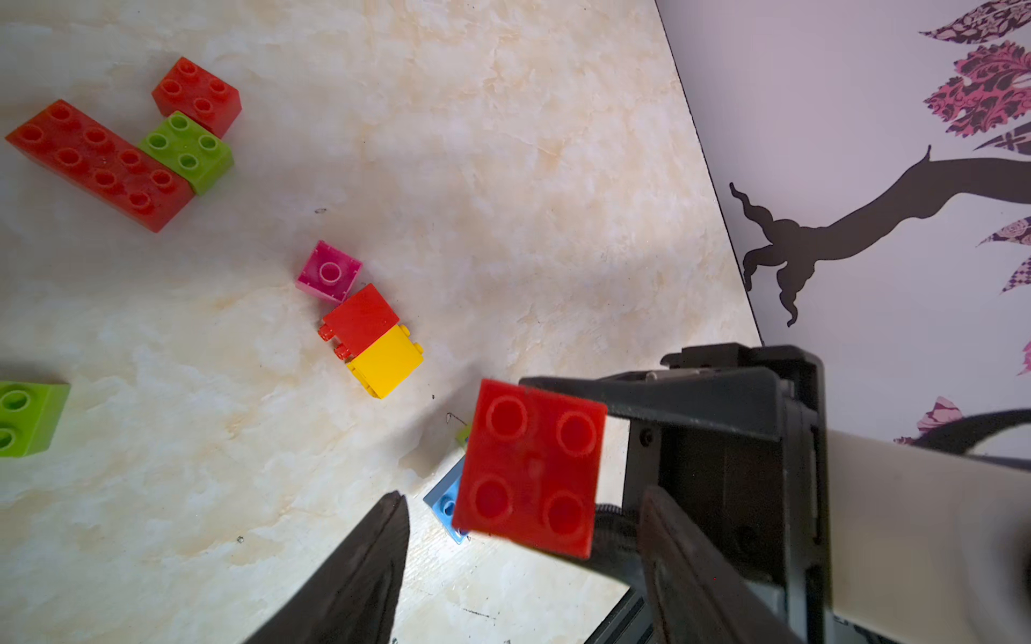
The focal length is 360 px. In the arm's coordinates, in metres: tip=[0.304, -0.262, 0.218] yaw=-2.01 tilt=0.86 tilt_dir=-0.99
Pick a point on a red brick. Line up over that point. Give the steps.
Red brick: at (530, 466)
Spot straight below the gripper: (519, 512)
Error right in the picture ≈ -0.006 m (measured parallel to the ground, though from here the point appears right of the landing spot)
Error up in the picture ≈ 0.013 m
Picture right, in the arm's axes = (cos(yaw), sin(yaw)) = (cos(-2.01), sin(-2.01)) = (-0.425, -0.905)
Picture up, in the arm's axes = (-sin(yaw), cos(yaw)) = (0.905, -0.425)
Move = error right × picture right + error up × picture up = -0.006 × (-0.425, -0.905) + 0.013 × (0.905, -0.425) = (0.014, 0.000) m
New position = tip + move = (0.304, -0.262) + (0.014, 0.000) = (0.318, -0.262) m
Distance to move = √(0.014² + 0.000²) = 0.014 m
Already lined up (within 0.02 m)? 0.014 < 0.02, so yes
